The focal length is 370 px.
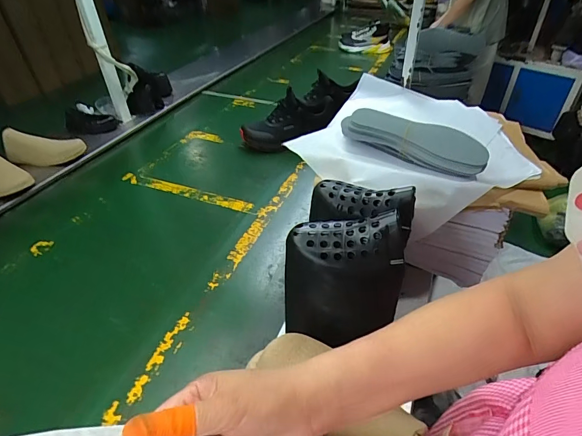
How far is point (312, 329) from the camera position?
544 millimetres

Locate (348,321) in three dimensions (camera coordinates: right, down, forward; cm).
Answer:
(7.5, 13.5, 47.8)

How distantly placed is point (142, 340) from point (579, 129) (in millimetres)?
2551

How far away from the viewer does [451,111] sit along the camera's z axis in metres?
0.824

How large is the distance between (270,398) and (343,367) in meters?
0.059

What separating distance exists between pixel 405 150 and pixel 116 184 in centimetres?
78.7

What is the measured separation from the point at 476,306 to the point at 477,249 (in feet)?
1.370

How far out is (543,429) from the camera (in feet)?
0.623

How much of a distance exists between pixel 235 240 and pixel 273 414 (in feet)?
2.087

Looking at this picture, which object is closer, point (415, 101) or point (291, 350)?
point (291, 350)

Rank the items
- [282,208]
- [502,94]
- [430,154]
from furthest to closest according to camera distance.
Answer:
[502,94] → [282,208] → [430,154]

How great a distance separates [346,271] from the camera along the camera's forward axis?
46.7 centimetres

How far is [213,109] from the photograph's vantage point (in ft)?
4.520

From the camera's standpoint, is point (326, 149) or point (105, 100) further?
point (105, 100)

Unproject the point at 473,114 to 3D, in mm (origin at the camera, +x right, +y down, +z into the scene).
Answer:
(415, -237, 812)

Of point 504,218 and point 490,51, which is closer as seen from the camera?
point 504,218

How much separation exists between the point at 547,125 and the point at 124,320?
105.18 inches

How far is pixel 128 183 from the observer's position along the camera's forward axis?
1.039 meters

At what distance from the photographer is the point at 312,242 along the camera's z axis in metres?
0.485

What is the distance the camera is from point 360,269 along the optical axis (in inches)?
18.38

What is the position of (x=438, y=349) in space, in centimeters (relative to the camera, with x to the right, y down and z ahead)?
(11.8, 10.5, 29.1)

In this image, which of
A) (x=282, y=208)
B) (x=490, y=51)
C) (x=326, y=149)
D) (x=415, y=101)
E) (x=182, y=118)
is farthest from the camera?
(x=490, y=51)

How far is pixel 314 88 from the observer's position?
4.194 feet
